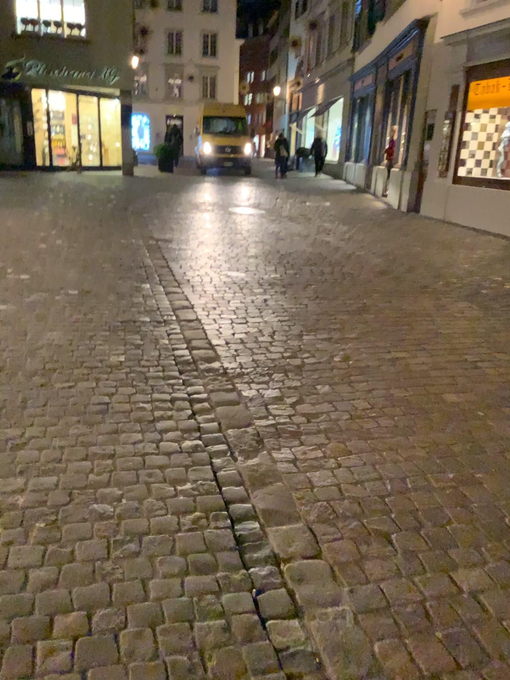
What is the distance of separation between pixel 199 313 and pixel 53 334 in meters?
1.08

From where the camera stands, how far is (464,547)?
1.91 meters

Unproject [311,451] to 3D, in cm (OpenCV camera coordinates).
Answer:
(25, 52, 245)

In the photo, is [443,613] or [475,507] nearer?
[443,613]

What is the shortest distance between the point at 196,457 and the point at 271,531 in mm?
539

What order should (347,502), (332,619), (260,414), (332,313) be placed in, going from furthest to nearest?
(332,313) > (260,414) > (347,502) > (332,619)

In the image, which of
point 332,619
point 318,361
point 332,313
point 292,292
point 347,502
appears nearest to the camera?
point 332,619

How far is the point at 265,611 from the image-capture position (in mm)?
1618

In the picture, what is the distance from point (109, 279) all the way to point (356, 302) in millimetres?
2119

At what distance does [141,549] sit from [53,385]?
1.34 meters

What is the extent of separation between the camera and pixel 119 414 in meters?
2.65

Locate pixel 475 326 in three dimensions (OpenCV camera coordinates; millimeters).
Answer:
(1673, -44, 4277)

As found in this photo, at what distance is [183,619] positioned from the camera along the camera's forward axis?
156cm

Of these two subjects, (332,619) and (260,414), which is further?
(260,414)

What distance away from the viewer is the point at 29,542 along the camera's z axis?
5.86 feet

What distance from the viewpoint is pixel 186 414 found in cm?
271

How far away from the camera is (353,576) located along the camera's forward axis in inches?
69.3

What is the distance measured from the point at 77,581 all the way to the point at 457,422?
1.90 m

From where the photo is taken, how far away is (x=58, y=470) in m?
2.17

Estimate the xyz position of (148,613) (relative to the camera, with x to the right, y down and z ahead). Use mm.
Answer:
(-291, 777, 1565)

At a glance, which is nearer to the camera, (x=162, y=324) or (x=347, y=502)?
(x=347, y=502)

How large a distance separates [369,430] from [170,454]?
940 mm

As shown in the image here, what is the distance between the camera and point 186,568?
1745 mm
